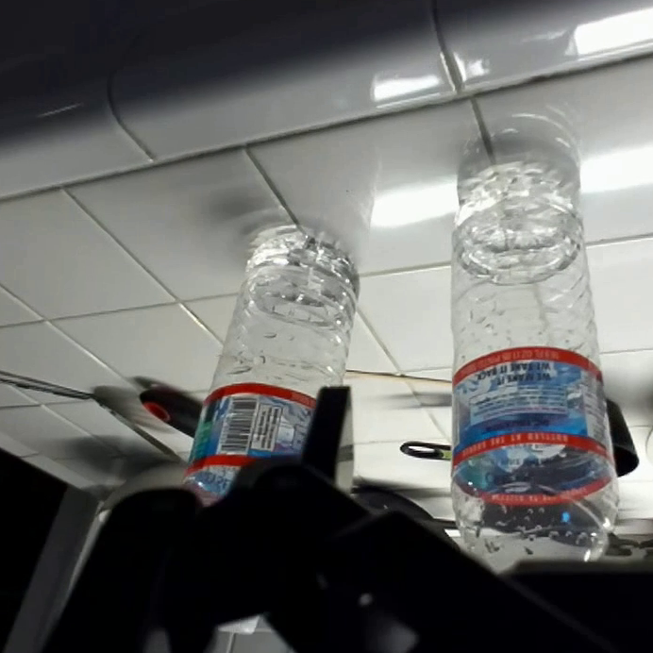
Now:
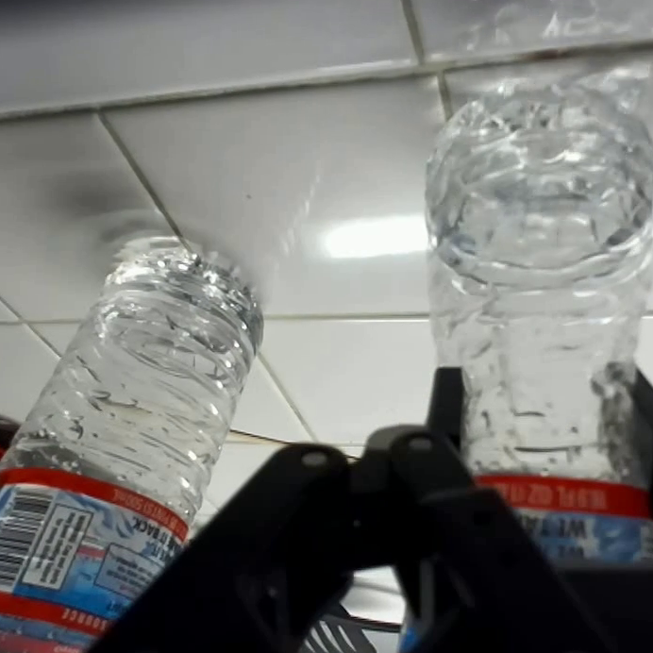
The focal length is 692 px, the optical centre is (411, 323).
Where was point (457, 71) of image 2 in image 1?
[483, 94]
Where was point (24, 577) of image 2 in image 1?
[251, 445]
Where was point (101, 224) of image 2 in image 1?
[241, 222]
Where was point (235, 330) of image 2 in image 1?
[342, 284]
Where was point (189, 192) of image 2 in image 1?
[305, 193]
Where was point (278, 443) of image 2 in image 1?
[372, 373]
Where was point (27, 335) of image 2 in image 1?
[181, 311]
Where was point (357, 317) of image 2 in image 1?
[426, 267]
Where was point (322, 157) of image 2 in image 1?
[396, 158]
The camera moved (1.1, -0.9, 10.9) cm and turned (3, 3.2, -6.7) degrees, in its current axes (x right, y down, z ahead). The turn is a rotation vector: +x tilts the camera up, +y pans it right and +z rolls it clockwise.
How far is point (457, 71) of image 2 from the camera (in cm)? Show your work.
Same point in image 1: (483, 94)
Lens distortion: small
With the camera's turn undone = (483, 94) rotated by (-3, -3.2, 6.7) degrees = (467, 142)
Shift in y = 142 − 71 = 71 px
Pixels from centre = 142 − 323 = -181 px
Depth = (focal length × move down − pixels from centre × move ahead) ÷ shift = (692 × (-0.9) − (-181) × 10.9) ÷ 71 = (-622.8 − (-1972.9)) ÷ 71 = 1350.1 ÷ 71 = 19.0 cm
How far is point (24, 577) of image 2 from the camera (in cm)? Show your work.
Same point in image 1: (251, 445)
Lens distortion: small
With the camera's turn undone = (251, 445) rotated by (-3, -3.2, 6.7) degrees = (192, 462)
Shift in x = 192 − 24 = 168 px
Pixels from centre = 192 − 411 = -219 px
Depth = (focal length × move right − pixels from centre × move ahead) ÷ shift = (692 × 1.1 − (-219) × 10.9) ÷ 168 = (761.2 − (-2387.1)) ÷ 168 = 3148.3 ÷ 168 = 18.7 cm
